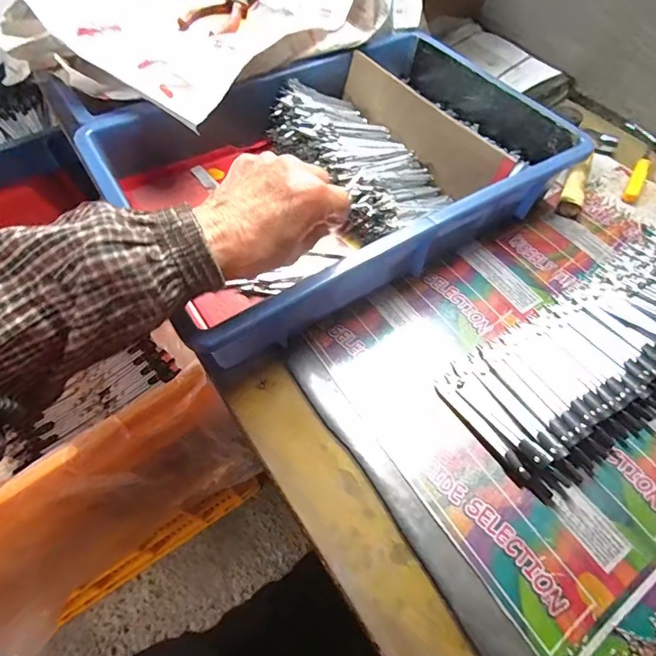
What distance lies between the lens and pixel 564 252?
427 mm

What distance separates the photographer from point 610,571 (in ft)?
0.909

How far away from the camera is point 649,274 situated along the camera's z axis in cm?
39.7

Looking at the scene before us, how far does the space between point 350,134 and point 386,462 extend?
13.39 inches

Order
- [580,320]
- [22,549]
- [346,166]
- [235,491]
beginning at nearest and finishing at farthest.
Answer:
[580,320] < [346,166] < [22,549] < [235,491]

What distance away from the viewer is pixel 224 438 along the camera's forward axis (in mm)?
639

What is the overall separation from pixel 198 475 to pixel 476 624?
486 millimetres

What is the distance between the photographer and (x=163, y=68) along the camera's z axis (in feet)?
1.317

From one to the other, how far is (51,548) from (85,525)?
0.040 metres

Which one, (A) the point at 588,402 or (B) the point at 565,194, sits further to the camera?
(B) the point at 565,194

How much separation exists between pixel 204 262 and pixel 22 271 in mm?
93

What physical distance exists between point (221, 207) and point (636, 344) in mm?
362

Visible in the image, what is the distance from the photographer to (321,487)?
301 mm

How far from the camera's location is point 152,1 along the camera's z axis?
0.447 meters

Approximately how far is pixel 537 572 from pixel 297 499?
0.556 feet

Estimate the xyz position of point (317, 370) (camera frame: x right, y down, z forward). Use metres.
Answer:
(-0.009, 0.036, 0.351)

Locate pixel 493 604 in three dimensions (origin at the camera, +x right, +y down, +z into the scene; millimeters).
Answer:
(107, 178, 263)

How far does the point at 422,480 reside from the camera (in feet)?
0.999

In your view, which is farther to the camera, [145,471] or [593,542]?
[145,471]

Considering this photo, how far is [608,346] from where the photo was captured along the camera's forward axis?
0.356 metres

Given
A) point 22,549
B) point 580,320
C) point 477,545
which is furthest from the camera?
point 22,549

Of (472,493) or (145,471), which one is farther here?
(145,471)

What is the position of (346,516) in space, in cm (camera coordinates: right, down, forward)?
(1.3, 13.5, 29.2)
